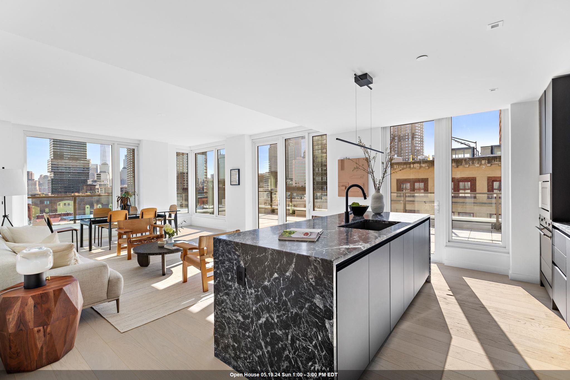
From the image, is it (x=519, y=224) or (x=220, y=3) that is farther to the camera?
(x=519, y=224)

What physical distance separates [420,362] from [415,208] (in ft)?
11.1

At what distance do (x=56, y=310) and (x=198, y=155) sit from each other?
7.61m

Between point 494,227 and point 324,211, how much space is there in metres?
3.06

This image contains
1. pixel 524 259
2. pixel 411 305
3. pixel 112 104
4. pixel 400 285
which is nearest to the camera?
pixel 400 285

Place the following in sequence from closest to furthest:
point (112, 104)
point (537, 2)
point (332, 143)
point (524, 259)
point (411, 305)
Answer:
point (537, 2) → point (411, 305) → point (524, 259) → point (112, 104) → point (332, 143)

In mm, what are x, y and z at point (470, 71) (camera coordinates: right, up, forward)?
(1872, 1203, 2742)

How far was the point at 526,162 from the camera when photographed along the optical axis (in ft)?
12.2

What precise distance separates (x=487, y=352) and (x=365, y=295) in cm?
131

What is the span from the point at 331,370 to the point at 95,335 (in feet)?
7.19

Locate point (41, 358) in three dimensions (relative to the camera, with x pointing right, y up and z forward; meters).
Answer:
(-1.77, -1.23, 1.98)

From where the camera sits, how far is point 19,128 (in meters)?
5.77

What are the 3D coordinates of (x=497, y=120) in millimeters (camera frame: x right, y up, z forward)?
(3322, 1094, 4242)

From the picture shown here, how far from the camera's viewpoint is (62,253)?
2557mm

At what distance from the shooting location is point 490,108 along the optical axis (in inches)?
158

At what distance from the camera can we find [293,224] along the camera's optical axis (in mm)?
2592

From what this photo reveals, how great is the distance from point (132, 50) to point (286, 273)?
7.20 ft

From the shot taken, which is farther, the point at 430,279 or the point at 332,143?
the point at 332,143

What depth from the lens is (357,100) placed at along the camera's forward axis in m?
3.65

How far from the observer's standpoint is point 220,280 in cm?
199

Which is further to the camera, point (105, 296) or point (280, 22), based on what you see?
point (105, 296)

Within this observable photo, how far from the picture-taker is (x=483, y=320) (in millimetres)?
2676

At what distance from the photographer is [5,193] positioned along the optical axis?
160 inches
